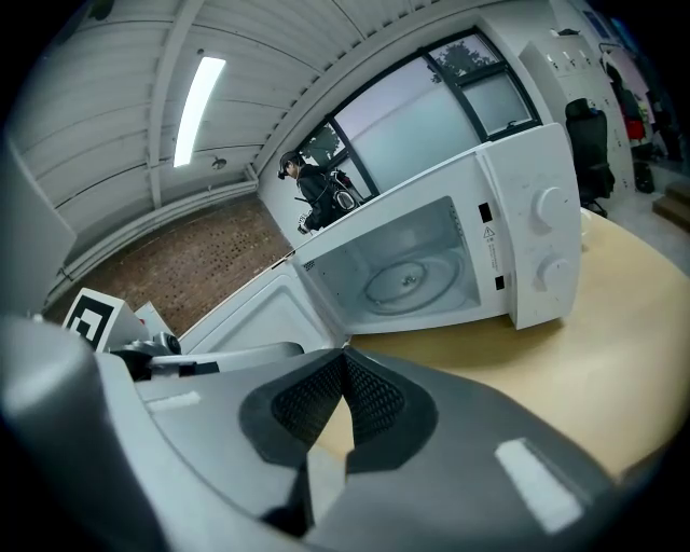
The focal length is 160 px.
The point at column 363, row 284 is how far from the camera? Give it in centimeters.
Approximately 50.2 cm.
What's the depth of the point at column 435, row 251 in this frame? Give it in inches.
The point at column 435, row 251 sits about 16.7 in away.
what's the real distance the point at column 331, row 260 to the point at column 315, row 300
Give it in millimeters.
~132 mm
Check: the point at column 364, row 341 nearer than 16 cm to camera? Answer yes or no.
No.
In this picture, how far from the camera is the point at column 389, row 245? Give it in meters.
0.498 m.
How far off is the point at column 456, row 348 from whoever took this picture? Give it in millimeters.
Close to 213 mm.
